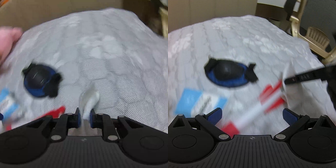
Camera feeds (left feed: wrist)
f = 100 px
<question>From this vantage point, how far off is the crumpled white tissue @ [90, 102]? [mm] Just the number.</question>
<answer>140</answer>
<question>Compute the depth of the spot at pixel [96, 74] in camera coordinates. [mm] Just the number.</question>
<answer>223</answer>
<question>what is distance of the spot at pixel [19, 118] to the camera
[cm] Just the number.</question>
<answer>19.8</answer>
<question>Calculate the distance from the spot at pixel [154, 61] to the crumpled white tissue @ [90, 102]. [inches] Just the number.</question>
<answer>8.4</answer>
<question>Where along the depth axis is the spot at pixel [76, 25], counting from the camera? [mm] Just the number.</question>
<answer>382</answer>
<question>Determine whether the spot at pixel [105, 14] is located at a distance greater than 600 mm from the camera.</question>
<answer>No.</answer>
